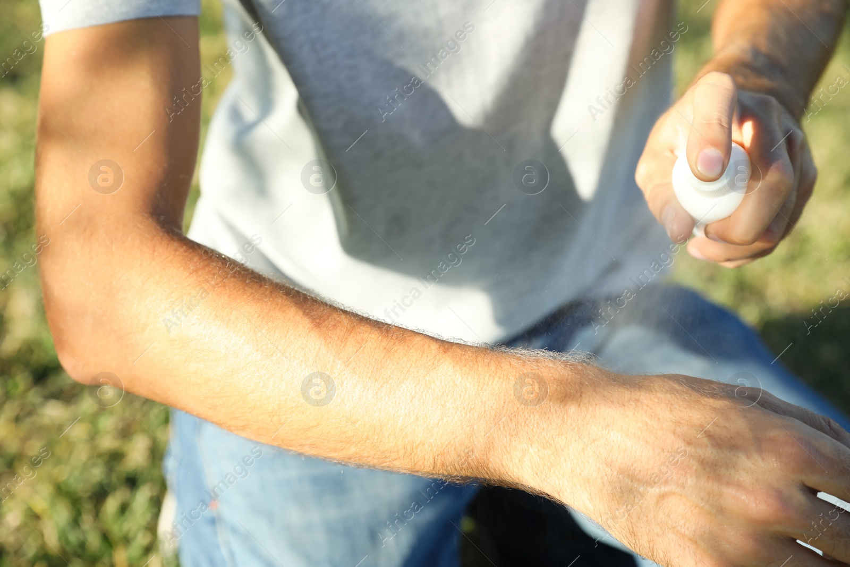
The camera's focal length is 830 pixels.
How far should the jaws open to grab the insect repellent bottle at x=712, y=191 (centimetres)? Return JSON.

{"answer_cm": 4.0}

